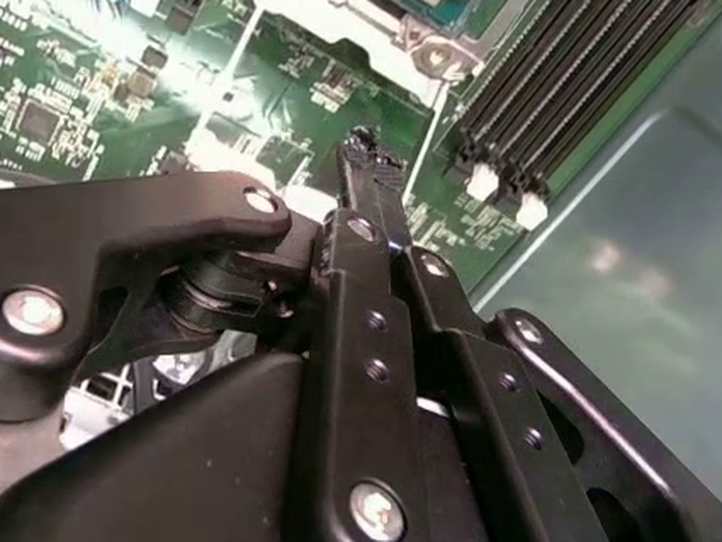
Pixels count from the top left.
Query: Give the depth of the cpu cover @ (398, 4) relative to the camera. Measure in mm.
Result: Depth: 192 millimetres.
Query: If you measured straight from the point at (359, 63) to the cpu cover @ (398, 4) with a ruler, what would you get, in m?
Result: Straight line: 0.022 metres.
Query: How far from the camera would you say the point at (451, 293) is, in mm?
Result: Depth: 126 millimetres.
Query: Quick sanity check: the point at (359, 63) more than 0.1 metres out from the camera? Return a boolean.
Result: True
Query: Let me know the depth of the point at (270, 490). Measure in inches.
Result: Maybe 2.7 inches.
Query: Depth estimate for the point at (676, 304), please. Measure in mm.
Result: 178 millimetres or so.
